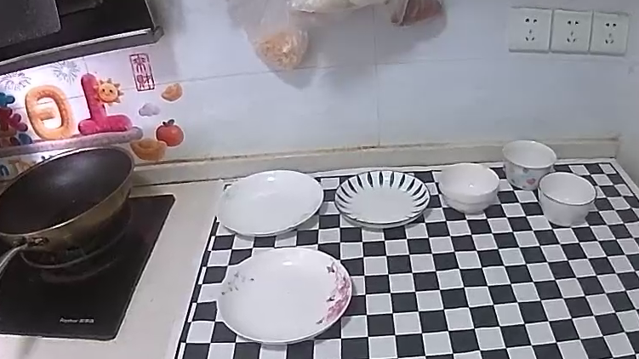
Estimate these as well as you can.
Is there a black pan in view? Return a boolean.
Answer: True
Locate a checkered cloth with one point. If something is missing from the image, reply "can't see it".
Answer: (459, 322)
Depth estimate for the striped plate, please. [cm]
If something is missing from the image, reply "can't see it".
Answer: About 91.6 cm.
